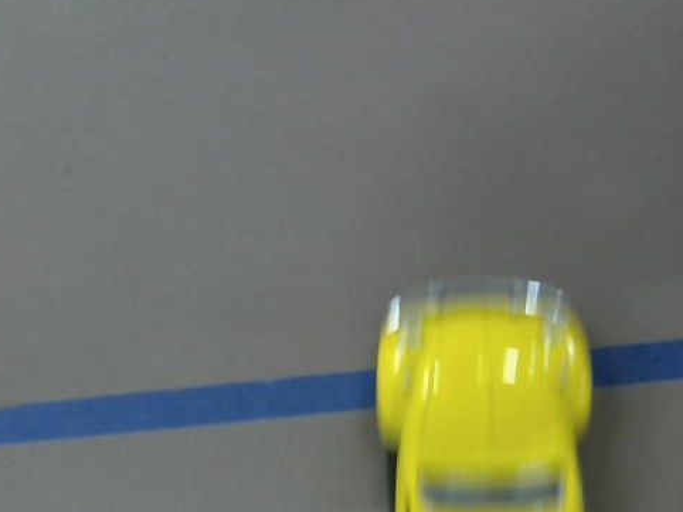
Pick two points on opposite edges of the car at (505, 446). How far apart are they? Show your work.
Physical span ≈ 4.2 cm
Opposite edges: (386, 446), (576, 446)
Apparent span = 576 - 386 = 190 px
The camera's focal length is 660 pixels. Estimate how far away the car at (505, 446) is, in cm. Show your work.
Distance = focal length * physical span / apparent span = 660 * 4.2 / 190 = 14.6 cm
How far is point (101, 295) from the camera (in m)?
0.17
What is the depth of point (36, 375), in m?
0.17
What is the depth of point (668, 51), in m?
0.16
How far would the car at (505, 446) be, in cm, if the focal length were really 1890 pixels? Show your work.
Distance = focal length * physical span / apparent span = 1890 * 4.2 / 190 = 41.8 cm
